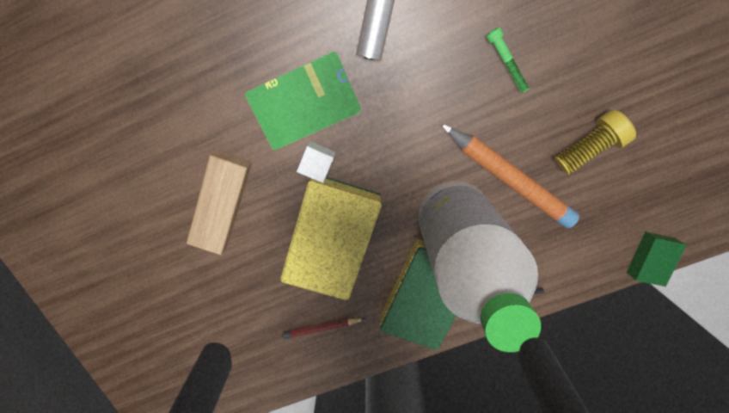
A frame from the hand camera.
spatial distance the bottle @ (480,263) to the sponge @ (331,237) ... 155 mm
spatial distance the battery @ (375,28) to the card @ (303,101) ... 85 mm
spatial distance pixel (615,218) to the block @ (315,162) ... 281 mm
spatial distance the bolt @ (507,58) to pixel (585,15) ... 71 mm
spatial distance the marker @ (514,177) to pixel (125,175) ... 345 mm
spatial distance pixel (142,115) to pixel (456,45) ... 274 mm
